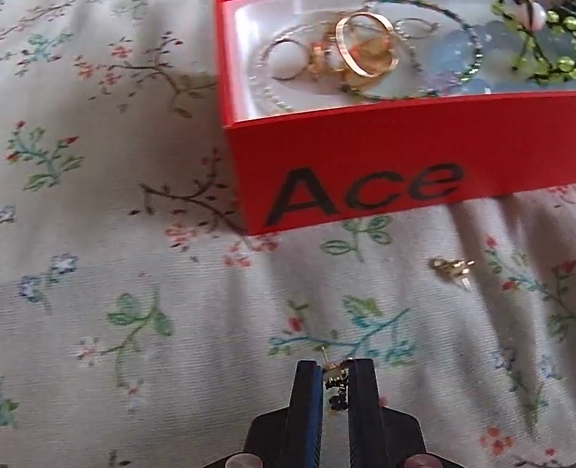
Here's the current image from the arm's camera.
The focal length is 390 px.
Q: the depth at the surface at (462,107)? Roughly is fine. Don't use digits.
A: Thirteen centimetres.
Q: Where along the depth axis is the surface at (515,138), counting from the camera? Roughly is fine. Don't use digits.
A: Fourteen centimetres.
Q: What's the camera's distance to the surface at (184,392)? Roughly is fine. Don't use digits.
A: Thirteen centimetres.
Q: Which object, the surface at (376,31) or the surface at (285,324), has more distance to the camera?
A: The surface at (376,31).
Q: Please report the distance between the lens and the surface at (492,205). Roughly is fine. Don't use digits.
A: Seventeen centimetres.
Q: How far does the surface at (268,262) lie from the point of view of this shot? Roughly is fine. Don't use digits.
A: Sixteen centimetres.
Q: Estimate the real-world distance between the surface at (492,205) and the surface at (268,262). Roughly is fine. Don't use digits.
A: Nine centimetres.
